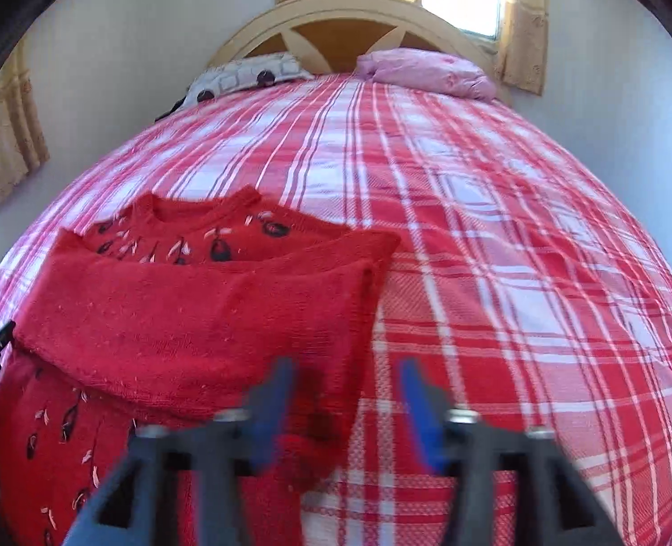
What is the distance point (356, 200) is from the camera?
260 mm

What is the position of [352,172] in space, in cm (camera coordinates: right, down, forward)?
(1.8, -11.5, 30.2)

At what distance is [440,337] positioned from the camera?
0.153 metres

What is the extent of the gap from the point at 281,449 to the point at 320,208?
20.8 centimetres

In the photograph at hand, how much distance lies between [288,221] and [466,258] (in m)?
0.152

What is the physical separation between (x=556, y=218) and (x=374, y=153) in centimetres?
25.3

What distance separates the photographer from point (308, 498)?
0.090 meters

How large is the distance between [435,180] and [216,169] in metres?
0.283

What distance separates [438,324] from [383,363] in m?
0.044

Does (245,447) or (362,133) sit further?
(362,133)

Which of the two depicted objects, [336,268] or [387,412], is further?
[336,268]

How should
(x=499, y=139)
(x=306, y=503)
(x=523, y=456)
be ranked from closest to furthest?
1. (x=523, y=456)
2. (x=306, y=503)
3. (x=499, y=139)

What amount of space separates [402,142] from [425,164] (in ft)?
0.297

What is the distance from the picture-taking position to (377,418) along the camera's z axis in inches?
4.70

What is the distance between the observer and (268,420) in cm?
7.2

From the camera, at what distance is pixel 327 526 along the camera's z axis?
0.261 feet

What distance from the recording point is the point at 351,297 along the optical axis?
14.8cm

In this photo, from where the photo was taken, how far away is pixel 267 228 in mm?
228

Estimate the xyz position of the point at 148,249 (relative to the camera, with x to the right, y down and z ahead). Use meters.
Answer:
(-0.179, -0.026, 0.219)

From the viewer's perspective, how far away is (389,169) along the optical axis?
30.6 cm

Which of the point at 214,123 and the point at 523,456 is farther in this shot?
the point at 214,123

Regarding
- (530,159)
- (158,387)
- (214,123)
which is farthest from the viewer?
(214,123)

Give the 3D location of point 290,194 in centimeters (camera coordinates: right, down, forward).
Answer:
(-4.7, -8.1, 27.4)
